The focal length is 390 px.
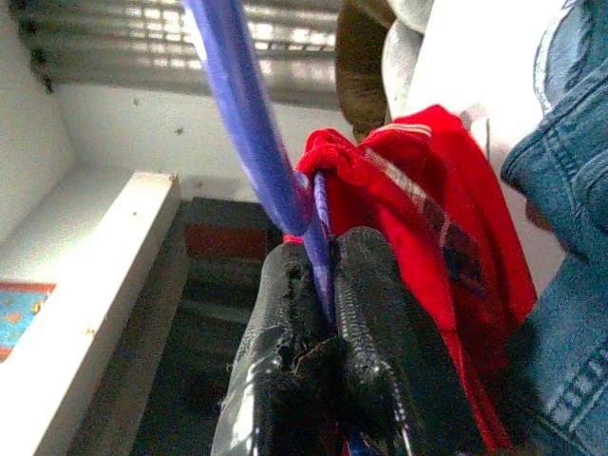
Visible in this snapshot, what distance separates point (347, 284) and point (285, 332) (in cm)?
1.4

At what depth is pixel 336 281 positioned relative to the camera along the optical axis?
0.235ft

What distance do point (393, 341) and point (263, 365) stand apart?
0.020m

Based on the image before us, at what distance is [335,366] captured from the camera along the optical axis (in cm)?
6.3

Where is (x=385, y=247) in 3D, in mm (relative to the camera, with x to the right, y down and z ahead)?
(17, 5, 79)

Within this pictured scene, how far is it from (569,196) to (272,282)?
5.39 inches

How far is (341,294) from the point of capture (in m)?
0.069

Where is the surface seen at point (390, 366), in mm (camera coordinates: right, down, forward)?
(13, 21, 57)

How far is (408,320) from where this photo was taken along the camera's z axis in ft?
0.208

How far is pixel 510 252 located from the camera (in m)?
0.202

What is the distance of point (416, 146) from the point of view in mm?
203

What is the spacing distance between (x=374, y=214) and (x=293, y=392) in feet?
0.343

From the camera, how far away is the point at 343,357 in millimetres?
62

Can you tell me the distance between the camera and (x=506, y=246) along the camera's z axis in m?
0.205

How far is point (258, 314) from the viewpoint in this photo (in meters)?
0.067

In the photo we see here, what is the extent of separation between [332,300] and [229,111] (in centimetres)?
3.9

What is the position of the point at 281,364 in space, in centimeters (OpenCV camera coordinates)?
(-0.4, 2.1, 5.8)
